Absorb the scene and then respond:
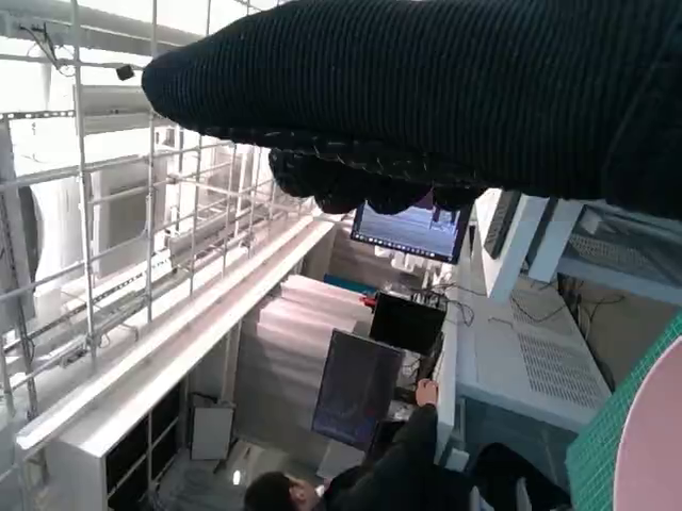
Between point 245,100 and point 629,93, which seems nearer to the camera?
point 629,93

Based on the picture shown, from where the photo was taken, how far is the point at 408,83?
2.49 inches

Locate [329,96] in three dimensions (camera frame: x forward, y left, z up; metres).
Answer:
(0.067, 0.002, 0.025)

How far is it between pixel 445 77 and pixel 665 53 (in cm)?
2.5

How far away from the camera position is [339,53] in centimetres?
6.4

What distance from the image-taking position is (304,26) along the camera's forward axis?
0.066m

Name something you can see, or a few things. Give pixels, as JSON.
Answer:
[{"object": "person", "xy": [362, 474]}]

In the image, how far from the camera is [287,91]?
6.9 cm

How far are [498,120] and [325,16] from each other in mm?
30

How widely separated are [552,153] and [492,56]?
0.016m

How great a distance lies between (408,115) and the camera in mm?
65

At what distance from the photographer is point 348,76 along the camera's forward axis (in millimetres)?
65

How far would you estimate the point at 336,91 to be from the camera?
67mm

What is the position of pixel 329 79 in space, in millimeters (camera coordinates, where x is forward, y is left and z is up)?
(66, 2, 27)

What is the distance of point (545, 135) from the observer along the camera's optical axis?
0.059 m

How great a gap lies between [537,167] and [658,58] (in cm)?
1.8
